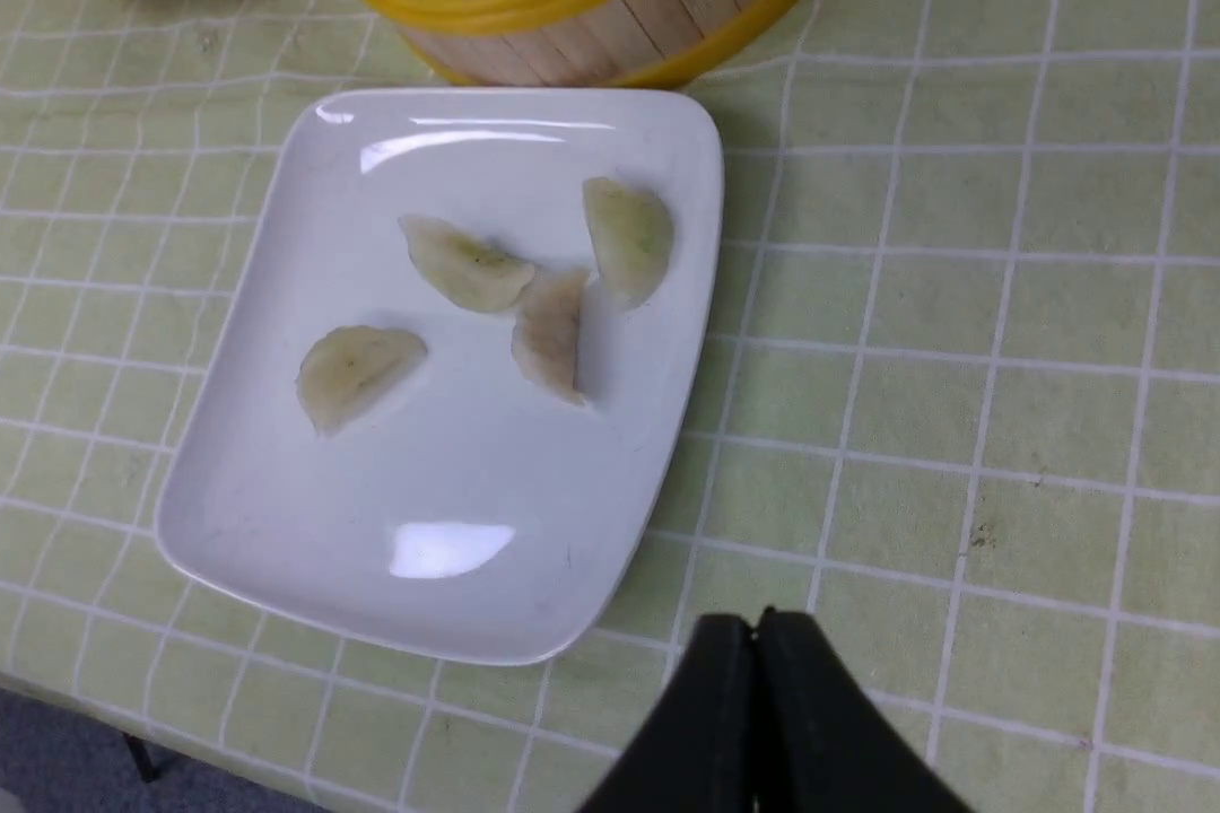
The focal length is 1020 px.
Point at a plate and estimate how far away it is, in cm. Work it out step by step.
Location: (426, 473)
Opposite edges: (361, 640), (544, 89)
Size in pixels = √((544 - 361)² + (640 - 89)²) = 581 px
True size ≈ 24.0 cm
Distance = focal length · true size / size in pixels = 1020 · 24.0 / 581 = 42.1 cm
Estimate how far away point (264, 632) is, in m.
0.431
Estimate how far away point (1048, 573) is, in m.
0.314
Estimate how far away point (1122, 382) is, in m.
0.327
